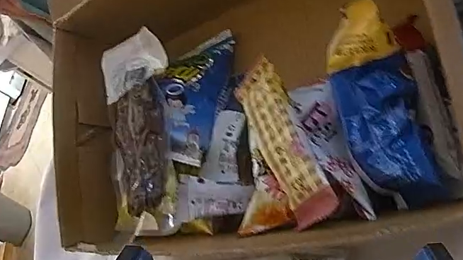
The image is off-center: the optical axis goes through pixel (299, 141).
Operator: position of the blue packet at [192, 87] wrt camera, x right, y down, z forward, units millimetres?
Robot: -64, -36, 305
